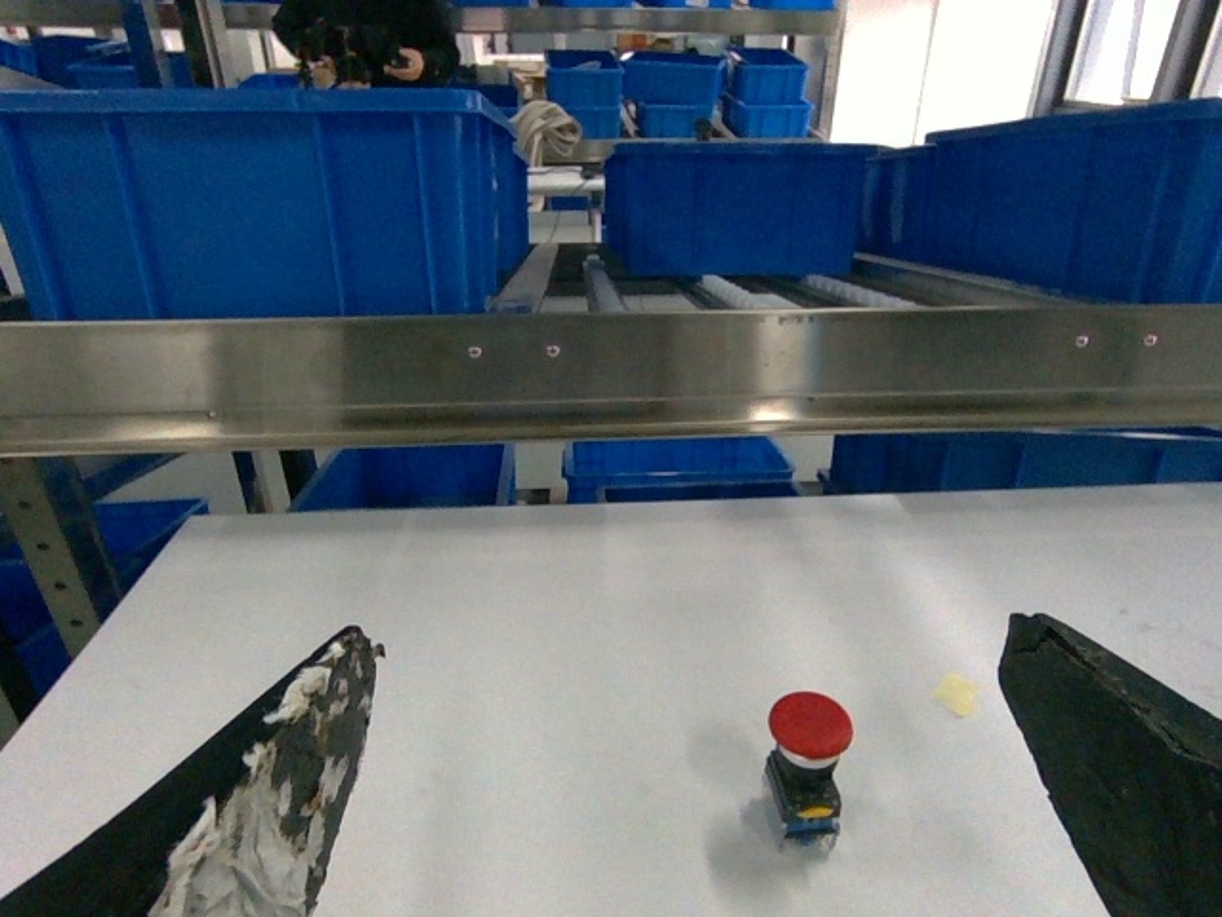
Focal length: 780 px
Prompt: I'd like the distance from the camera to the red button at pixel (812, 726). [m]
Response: Somewhere near 0.352 m.

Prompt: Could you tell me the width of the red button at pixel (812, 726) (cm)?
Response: About 3.7 cm across.

